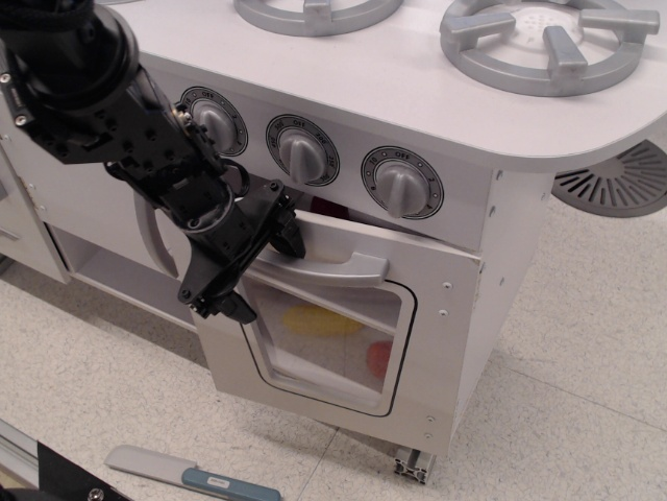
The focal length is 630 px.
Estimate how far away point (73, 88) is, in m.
0.243
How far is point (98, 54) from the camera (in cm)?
24.6
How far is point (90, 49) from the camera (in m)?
0.245
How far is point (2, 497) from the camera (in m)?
0.254
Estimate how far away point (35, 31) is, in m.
0.215
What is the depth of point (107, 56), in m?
0.245
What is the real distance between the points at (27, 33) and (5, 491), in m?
0.178
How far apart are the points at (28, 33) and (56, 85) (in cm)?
3.1
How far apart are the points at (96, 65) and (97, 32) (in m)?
0.014
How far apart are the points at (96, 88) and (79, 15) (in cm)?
2.7
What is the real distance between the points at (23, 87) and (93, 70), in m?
0.028
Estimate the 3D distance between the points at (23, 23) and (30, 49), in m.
0.010
